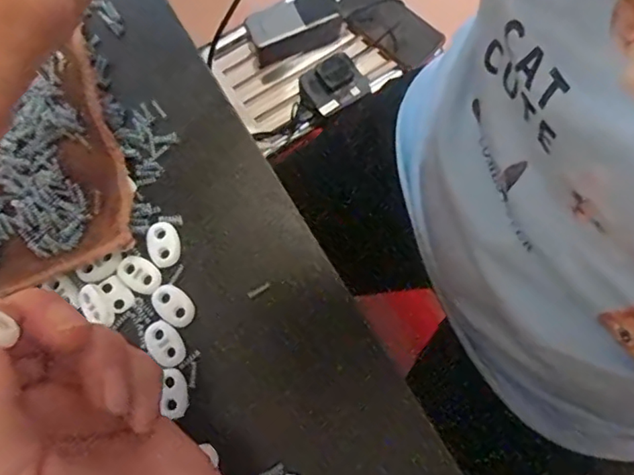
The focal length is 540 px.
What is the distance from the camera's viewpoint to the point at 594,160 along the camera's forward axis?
0.737ft

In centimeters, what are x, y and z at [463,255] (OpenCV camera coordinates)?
(9.4, 1.2, 34.4)

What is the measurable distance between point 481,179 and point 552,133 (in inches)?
3.60

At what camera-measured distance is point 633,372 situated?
10.61 inches

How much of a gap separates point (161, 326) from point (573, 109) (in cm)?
20.5

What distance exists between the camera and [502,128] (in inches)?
11.07

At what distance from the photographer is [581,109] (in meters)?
0.222

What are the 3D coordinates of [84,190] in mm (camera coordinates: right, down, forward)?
(-116, -23, 270)

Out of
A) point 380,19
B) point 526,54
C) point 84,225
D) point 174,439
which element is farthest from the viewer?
point 380,19

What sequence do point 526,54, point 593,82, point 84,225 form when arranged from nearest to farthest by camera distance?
point 593,82 < point 526,54 < point 84,225

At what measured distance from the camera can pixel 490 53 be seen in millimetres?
271

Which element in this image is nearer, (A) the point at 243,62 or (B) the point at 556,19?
(B) the point at 556,19

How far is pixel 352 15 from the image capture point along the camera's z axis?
0.776 m

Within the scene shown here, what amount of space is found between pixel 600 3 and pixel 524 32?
0.038m

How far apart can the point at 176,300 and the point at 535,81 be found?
7.51 inches

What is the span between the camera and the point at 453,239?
0.351 m

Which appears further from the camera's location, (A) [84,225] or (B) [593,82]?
(A) [84,225]

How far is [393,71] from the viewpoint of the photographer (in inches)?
31.04

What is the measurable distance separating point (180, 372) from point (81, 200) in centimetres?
10.0

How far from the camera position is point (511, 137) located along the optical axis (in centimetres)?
27.6

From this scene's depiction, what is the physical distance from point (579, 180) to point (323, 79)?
0.530 m

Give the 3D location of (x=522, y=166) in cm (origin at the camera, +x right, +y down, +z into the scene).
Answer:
(10.4, -3.6, 27.5)

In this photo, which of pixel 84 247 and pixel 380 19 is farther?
pixel 380 19
